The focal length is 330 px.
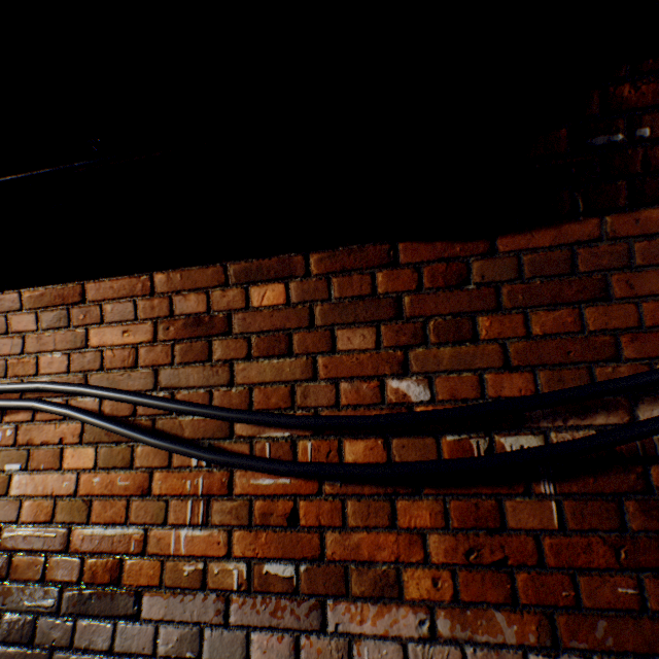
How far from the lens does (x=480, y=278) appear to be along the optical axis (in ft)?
3.58

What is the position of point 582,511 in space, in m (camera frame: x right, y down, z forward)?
(0.72, 0.51, 0.93)

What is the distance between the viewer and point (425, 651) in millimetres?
919

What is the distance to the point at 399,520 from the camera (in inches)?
39.9

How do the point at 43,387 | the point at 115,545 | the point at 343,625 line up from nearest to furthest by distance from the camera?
the point at 343,625 < the point at 115,545 < the point at 43,387

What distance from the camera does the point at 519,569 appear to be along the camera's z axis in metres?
0.93

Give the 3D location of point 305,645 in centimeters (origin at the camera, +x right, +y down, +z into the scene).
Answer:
(-7, 94, 98)

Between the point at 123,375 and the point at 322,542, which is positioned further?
the point at 123,375

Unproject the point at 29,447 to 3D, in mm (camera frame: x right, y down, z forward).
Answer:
(-1199, 471, 1316)

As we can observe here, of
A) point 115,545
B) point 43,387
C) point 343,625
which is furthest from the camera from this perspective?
point 43,387

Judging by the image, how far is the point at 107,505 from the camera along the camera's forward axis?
1201mm

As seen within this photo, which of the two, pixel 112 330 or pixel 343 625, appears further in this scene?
pixel 112 330

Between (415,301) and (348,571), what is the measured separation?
0.88 meters

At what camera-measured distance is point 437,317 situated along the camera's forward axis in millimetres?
1104

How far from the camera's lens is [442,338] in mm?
1094

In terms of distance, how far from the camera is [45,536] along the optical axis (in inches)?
47.8

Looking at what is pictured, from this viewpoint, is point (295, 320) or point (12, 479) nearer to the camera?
point (295, 320)

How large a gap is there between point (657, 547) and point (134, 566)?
62.3 inches

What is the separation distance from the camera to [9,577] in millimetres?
1202

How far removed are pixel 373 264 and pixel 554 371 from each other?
26.1 inches

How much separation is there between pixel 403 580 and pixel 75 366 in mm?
1430

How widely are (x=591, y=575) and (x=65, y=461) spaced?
1.78 metres

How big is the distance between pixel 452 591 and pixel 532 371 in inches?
27.1
